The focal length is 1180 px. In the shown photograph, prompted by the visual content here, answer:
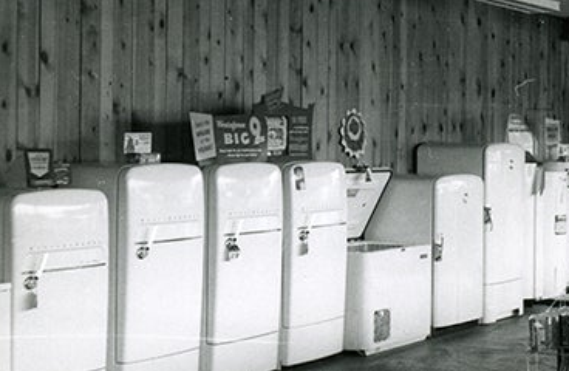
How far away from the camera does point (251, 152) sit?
845cm

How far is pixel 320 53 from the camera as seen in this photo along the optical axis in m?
9.59

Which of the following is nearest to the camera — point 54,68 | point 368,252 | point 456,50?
point 54,68

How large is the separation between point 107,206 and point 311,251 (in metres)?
2.03

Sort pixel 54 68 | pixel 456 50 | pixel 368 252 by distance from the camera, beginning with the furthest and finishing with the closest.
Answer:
pixel 456 50 → pixel 368 252 → pixel 54 68

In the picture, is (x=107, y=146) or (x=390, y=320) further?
(x=390, y=320)

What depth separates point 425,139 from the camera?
1120cm

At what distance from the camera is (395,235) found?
1013 cm

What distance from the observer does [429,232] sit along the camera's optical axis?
1001 centimetres

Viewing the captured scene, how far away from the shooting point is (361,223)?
10043 mm

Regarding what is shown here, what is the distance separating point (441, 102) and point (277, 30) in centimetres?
283

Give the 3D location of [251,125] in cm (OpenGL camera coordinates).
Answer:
(-24, 42, -848)

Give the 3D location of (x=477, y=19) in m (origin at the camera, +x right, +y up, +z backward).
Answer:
(1.95, 1.69, -11.96)

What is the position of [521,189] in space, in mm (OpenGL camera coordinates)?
(2320, -38, -11493)

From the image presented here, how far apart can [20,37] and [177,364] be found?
2.18 metres

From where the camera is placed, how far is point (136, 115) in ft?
25.7

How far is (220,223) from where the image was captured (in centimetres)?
757

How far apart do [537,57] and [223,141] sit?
20.6ft

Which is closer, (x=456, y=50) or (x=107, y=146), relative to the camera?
(x=107, y=146)

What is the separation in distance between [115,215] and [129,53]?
4.35 ft

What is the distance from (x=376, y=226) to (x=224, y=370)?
2.89 metres

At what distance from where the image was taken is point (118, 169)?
22.9 ft

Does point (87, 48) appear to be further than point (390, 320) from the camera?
No
